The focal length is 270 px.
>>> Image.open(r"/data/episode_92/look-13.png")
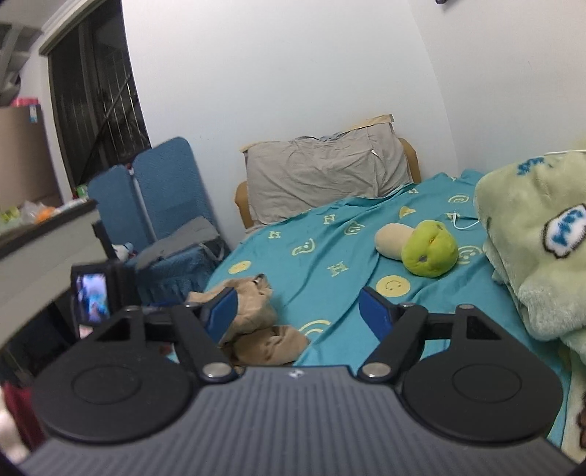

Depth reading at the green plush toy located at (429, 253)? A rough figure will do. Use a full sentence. The picture puts the green plush toy located at (429, 253) at a depth of 19 inches.
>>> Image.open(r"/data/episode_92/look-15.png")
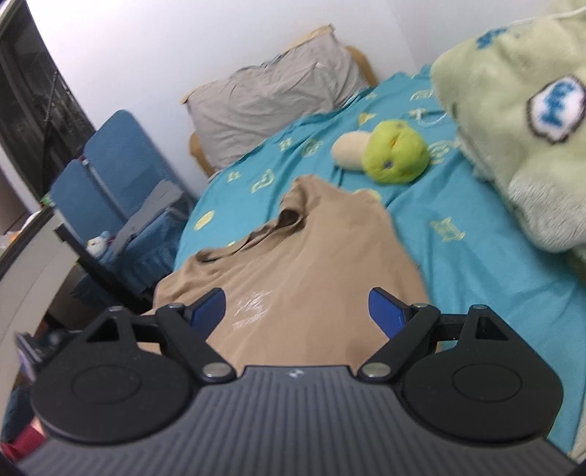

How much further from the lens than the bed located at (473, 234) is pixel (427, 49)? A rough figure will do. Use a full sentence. With the bed located at (473, 234) set to zero depth, pixel (427, 49) sits at 23 inches.
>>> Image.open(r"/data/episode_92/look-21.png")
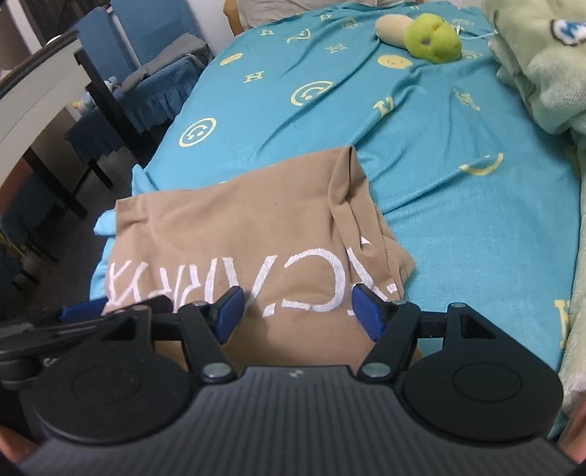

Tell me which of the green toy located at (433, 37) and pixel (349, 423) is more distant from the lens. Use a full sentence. Ranking the green toy located at (433, 37) and pixel (349, 423) by depth, the farther comes out as the green toy located at (433, 37).
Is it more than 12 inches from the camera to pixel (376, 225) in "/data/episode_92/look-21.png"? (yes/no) No
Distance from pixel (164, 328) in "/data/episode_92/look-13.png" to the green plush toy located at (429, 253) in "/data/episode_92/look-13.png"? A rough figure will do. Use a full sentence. From the green plush toy located at (429, 253) in "/data/episode_92/look-13.png" to pixel (164, 328) in "/data/episode_92/look-13.png" it is 20 inches.
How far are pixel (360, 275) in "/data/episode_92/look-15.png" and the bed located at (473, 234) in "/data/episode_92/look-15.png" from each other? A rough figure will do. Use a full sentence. The distance separating pixel (360, 275) in "/data/episode_92/look-15.png" and the bed located at (473, 234) in "/data/episode_92/look-15.png" is roughly 6 inches.
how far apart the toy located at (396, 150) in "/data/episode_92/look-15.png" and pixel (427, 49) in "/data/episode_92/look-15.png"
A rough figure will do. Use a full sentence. As the crow flies, the toy located at (396, 150) in "/data/episode_92/look-15.png" to pixel (427, 49) in "/data/episode_92/look-15.png" is 35 inches.
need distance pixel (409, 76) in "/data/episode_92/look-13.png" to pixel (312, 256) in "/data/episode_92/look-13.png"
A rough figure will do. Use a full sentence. Pixel (312, 256) in "/data/episode_92/look-13.png" lies at a distance from pixel (409, 76) in "/data/episode_92/look-13.png" of about 42 inches.
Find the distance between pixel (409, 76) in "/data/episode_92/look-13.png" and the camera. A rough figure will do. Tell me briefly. The depth at pixel (409, 76) in "/data/episode_92/look-13.png" is 44 inches.
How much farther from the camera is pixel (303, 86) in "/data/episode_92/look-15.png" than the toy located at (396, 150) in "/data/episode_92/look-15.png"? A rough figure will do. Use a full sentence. The camera's distance to pixel (303, 86) in "/data/episode_92/look-15.png" is greater than its distance to the toy located at (396, 150) in "/data/episode_92/look-15.png" by 19 inches.
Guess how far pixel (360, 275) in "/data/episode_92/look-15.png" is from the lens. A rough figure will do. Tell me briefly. Pixel (360, 275) in "/data/episode_92/look-15.png" is at a depth of 12 inches.
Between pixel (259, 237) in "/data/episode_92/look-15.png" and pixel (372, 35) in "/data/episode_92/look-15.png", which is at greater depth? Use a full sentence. As for pixel (259, 237) in "/data/episode_92/look-15.png" and pixel (372, 35) in "/data/episode_92/look-15.png", the farther away is pixel (372, 35) in "/data/episode_92/look-15.png".
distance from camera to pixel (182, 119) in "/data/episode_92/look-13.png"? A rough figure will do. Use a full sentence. The distance between the lens and pixel (182, 119) in "/data/episode_92/look-13.png" is 50 inches.
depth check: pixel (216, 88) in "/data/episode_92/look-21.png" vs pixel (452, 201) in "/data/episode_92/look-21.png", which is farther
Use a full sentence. Of pixel (216, 88) in "/data/episode_92/look-21.png" and pixel (452, 201) in "/data/episode_92/look-21.png", the camera is farther from pixel (216, 88) in "/data/episode_92/look-21.png".
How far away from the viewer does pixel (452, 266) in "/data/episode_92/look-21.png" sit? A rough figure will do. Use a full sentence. The distance between the lens and pixel (452, 266) in "/data/episode_92/look-21.png" is 7 inches.
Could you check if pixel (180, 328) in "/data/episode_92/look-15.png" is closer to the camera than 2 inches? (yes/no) No
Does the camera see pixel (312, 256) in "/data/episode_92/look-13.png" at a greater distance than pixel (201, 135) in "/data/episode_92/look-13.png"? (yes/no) No
